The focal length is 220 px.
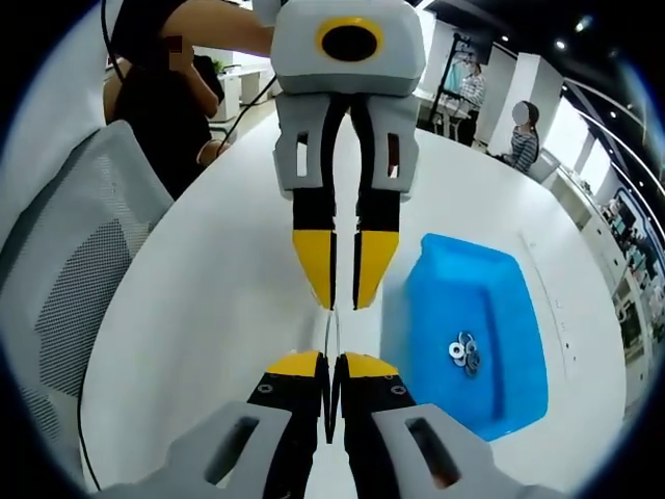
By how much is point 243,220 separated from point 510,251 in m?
0.384

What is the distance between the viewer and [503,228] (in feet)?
0.983

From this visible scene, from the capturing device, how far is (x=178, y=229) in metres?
0.214

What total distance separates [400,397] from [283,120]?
14.4 centimetres

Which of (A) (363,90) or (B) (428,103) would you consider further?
(B) (428,103)

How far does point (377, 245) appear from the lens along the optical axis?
0.114 m

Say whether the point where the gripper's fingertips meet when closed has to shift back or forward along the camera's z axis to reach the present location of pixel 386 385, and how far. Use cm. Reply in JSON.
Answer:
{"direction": "back", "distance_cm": 5.2}

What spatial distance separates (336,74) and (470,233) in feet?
0.918

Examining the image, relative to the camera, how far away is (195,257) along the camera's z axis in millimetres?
193

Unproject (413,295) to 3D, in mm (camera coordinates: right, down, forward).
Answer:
(72, 38, 187)

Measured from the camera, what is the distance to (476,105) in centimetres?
142.0

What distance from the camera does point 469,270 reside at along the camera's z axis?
19.4 cm

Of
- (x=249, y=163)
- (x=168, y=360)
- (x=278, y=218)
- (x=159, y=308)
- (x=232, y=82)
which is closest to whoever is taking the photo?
(x=168, y=360)

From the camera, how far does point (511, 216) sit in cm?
33.4

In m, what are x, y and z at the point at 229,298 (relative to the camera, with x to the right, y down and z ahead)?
(-0.090, 0.039, 0.172)

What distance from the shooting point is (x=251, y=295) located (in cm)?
17.7

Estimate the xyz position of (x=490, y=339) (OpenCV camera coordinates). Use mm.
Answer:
(158, 86, 167)

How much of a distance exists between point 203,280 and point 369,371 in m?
0.169

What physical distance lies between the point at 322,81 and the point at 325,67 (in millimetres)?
11

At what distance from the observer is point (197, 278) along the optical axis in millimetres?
179

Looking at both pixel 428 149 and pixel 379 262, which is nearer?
pixel 379 262

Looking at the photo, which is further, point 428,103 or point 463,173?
point 428,103

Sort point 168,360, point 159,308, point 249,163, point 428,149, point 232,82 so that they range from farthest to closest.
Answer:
point 232,82
point 428,149
point 249,163
point 159,308
point 168,360

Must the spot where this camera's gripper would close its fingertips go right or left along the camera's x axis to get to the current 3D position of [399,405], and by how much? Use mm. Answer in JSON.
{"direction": "right", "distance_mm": 18}

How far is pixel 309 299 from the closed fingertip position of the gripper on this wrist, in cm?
6.6

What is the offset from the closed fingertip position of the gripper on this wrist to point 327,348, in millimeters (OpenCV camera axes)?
(-9, 11, 31)

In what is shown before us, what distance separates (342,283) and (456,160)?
18.98 inches
